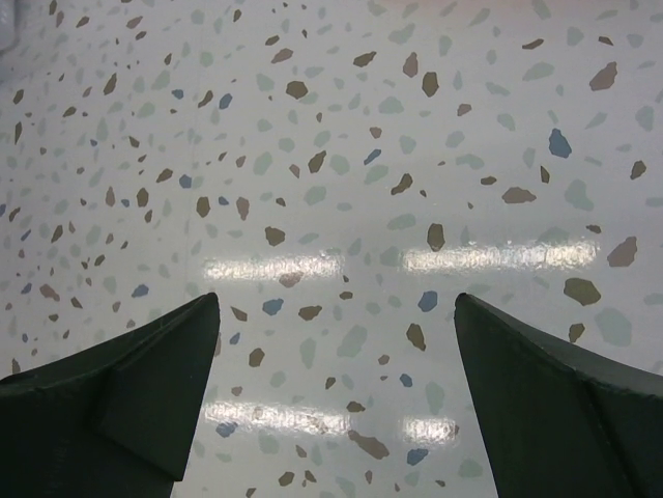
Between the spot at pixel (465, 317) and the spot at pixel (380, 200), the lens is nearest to the spot at pixel (465, 317).
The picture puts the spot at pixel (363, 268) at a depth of 12 inches.
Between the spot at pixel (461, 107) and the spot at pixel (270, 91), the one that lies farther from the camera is the spot at pixel (270, 91).
